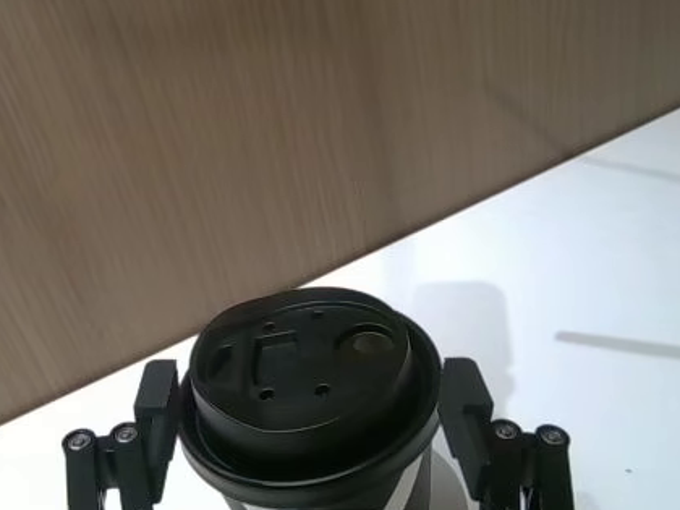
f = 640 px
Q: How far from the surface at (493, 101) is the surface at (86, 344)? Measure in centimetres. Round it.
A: 32 cm
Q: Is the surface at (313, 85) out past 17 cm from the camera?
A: Yes
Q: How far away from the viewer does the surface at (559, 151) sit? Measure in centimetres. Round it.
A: 52 cm
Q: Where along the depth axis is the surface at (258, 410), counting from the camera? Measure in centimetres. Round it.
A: 16 cm
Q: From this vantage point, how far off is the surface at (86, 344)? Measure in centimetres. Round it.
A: 37 cm
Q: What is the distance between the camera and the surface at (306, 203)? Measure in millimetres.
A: 416 mm
